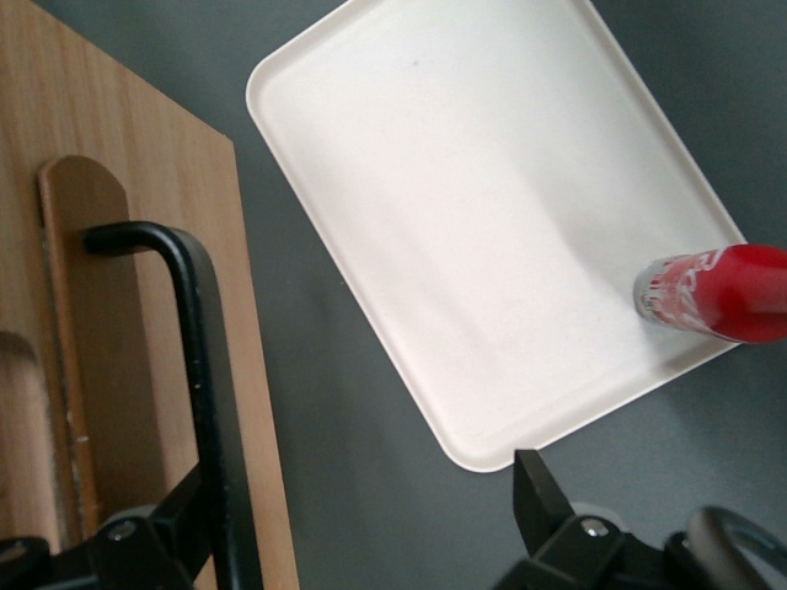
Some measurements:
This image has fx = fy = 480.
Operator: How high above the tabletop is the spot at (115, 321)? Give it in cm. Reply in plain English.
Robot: It's 26.0 cm up.
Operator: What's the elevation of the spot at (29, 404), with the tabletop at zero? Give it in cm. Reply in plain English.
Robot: Its height is 28.4 cm.
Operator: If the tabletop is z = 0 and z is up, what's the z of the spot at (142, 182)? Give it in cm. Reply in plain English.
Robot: It's 22.2 cm up.
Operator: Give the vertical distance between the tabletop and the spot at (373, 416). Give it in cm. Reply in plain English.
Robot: It's 0.0 cm up.
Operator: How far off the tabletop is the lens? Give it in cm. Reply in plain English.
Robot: The camera is at 38.6 cm.
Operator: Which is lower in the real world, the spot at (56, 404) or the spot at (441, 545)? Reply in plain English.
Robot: It's the spot at (441, 545).
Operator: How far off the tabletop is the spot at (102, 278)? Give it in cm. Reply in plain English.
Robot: Its height is 26.2 cm.
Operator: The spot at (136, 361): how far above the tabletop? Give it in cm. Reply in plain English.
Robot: Its height is 25.4 cm.
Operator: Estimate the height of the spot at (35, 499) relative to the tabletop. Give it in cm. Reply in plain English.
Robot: It's 28.6 cm up.
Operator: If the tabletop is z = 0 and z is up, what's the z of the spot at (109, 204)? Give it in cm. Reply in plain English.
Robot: Its height is 25.3 cm.
